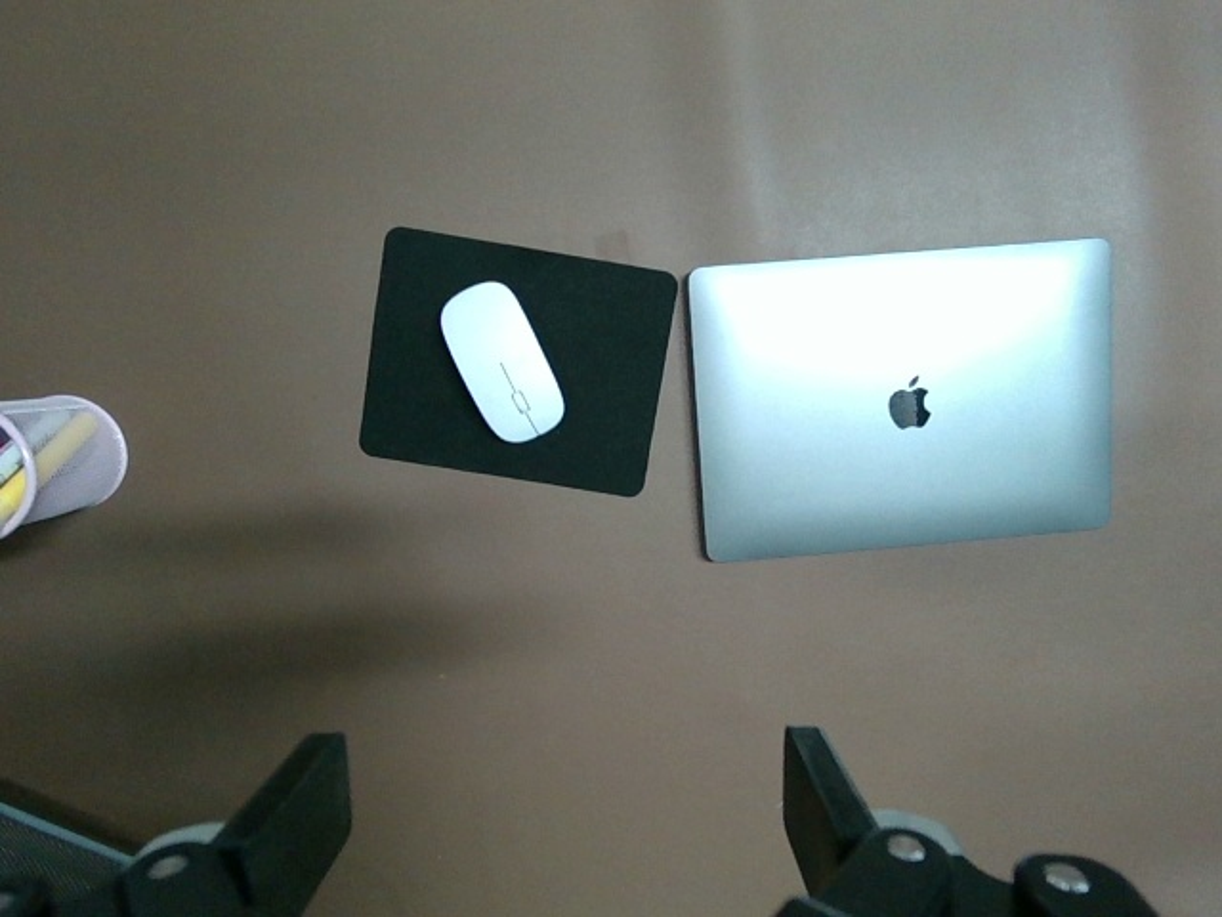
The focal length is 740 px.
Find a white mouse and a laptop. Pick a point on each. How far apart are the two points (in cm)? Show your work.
White mouse: pixel (503, 363), depth ≈ 50.0 cm
Laptop: pixel (909, 396), depth ≈ 52.8 cm
Offset in the image plane ≈ 28.7 cm
Depth offset = 52.8 − 50.0 = 2.8 cm
Total distance = √(offset in the image plane² + depth offset²) = √(28.7² + 2.8²) = 28.8 cm
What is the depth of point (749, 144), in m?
0.51
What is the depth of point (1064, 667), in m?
0.56
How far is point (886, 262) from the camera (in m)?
0.52
